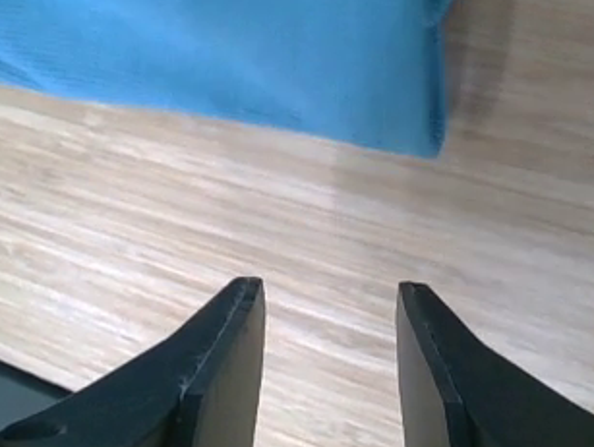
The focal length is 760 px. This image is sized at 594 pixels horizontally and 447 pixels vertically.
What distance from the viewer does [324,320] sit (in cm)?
19.7

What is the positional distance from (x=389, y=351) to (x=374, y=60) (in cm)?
8.1

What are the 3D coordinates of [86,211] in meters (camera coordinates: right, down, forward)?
(-0.060, -0.003, 0.221)

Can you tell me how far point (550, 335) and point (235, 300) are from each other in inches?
3.16

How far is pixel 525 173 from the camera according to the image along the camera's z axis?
0.152m

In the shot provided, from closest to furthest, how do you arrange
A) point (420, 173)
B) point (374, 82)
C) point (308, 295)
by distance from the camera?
point (374, 82), point (420, 173), point (308, 295)

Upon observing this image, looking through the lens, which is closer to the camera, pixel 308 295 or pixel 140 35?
pixel 140 35

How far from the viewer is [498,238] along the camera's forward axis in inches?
6.40

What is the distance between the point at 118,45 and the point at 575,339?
124 millimetres

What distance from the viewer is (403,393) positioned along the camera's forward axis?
133 millimetres

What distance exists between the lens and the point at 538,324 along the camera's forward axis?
16.8cm

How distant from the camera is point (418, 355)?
0.105 meters

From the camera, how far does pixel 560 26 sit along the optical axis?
13.6 cm

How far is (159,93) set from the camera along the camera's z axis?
18.0cm

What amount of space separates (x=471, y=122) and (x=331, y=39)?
0.111 ft

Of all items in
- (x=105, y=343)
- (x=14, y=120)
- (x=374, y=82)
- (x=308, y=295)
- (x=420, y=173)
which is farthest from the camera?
(x=105, y=343)

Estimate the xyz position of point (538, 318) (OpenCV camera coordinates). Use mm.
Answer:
(54, 21, 167)

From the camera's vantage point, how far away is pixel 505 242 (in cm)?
16.2

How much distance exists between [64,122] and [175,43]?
0.057m

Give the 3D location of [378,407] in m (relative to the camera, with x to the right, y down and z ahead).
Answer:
(0.022, 0.049, 0.203)

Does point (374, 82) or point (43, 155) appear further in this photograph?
point (43, 155)

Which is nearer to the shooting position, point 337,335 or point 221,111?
point 221,111

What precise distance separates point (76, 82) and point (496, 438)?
15.3cm
